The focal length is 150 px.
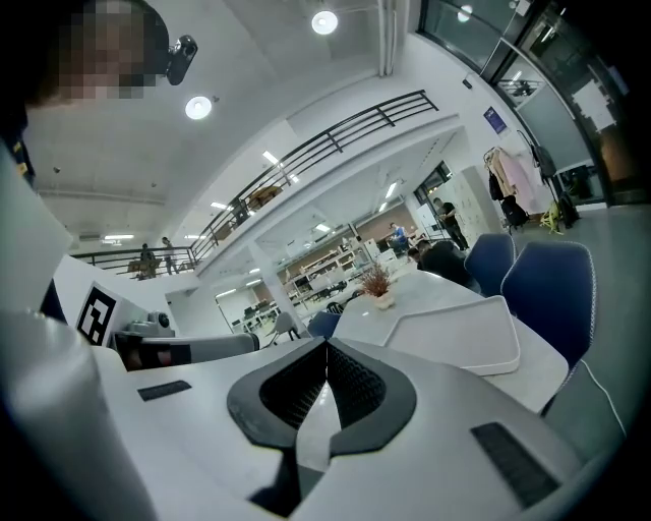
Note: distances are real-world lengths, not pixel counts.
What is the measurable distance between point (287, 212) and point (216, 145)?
115.14 inches

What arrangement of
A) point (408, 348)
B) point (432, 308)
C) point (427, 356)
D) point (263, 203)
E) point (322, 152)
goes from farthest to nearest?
point (263, 203)
point (322, 152)
point (432, 308)
point (408, 348)
point (427, 356)

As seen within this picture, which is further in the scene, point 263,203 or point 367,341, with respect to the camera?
point 263,203

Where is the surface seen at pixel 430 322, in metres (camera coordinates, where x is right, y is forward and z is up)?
(0.361, 0.456, -0.203)

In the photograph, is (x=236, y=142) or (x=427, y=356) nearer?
(x=427, y=356)

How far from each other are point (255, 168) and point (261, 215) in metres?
3.411

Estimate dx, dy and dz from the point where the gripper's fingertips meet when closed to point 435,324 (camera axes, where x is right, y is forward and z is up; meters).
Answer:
(0.370, 0.324, -0.148)

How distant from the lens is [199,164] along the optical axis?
3050 millimetres

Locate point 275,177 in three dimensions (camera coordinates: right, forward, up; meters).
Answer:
(-1.224, 3.269, 2.041)

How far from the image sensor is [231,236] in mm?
3206

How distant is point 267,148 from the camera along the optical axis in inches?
167.80

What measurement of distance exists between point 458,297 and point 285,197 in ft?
9.854

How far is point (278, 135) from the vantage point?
156.77 inches

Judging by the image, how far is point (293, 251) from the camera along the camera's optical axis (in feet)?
9.834

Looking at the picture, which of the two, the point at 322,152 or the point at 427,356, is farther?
the point at 322,152

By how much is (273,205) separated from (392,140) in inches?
103.12

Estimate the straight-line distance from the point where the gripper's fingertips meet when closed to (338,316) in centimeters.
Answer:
107.6

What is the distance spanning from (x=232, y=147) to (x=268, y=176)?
4.329ft

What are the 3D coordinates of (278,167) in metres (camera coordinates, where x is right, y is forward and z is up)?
(-1.198, 3.339, 2.373)

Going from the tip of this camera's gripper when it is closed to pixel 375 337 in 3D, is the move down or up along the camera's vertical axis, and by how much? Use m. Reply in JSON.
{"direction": "down", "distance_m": 0.254}

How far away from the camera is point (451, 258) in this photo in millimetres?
1594

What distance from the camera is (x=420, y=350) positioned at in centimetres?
37.5

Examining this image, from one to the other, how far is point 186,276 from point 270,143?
4889mm

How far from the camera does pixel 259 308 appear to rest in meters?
6.828

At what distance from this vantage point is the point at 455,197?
10.001 feet

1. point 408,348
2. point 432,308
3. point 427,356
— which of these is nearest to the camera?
point 427,356

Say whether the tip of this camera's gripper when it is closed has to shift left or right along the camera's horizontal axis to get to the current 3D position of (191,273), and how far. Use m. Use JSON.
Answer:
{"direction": "left", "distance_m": 3.982}
